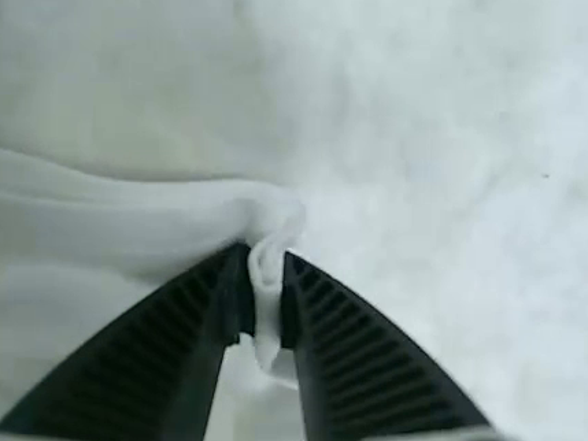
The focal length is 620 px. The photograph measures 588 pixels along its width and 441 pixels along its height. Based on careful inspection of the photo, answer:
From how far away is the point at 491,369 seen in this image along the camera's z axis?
0.477 feet

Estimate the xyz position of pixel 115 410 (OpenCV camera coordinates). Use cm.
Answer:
(-2.5, 2.7, 9.0)

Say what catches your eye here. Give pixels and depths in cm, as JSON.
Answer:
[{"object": "white shirt", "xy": [85, 212], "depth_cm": 12.1}]

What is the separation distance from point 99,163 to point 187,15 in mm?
34

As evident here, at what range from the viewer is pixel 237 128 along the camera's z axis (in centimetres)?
11.5

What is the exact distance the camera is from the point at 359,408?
9.2 centimetres

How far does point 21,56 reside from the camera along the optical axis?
0.108 metres

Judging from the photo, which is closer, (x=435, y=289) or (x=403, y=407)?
(x=403, y=407)

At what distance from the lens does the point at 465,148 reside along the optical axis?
0.113 m

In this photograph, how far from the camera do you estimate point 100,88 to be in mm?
111

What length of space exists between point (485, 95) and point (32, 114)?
0.082m

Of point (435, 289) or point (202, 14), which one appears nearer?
point (202, 14)

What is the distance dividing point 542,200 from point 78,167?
3.48 inches

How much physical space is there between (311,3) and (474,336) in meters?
0.082

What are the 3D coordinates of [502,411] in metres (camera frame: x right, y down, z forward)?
(0.050, 0.046, 0.154)

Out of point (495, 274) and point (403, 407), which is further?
point (495, 274)

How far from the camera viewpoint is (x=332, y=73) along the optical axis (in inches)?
4.20

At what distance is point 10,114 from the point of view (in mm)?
113
